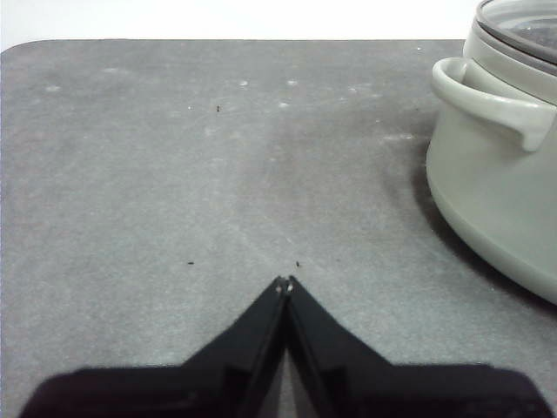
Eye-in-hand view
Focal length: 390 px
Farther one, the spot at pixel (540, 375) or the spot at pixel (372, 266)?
the spot at pixel (372, 266)
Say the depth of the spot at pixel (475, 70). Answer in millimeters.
225 millimetres
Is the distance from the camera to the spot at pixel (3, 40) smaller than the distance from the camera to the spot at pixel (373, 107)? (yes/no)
no
